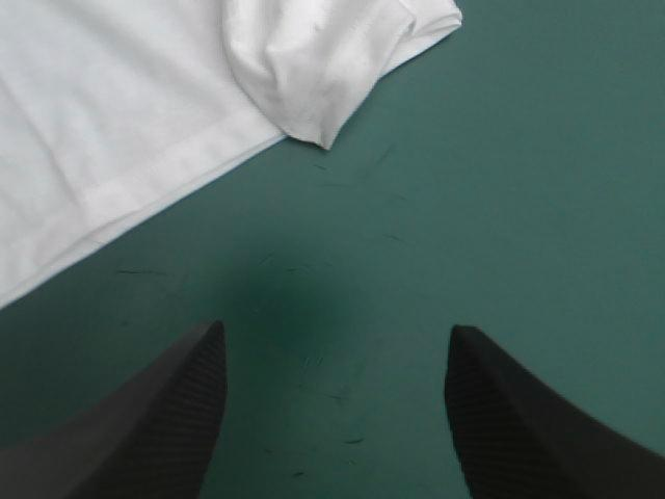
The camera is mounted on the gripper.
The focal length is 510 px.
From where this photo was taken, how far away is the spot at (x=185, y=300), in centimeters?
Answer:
It's 25.8 cm away.
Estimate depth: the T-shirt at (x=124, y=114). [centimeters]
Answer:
Roughly 25.9 cm from the viewpoint.
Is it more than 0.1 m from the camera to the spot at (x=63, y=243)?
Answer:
yes
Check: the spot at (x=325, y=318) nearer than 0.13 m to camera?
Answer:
no
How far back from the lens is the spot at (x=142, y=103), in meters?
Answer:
Approximately 0.261 m.
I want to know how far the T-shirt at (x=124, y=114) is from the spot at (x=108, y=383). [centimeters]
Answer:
Around 13.2 cm.
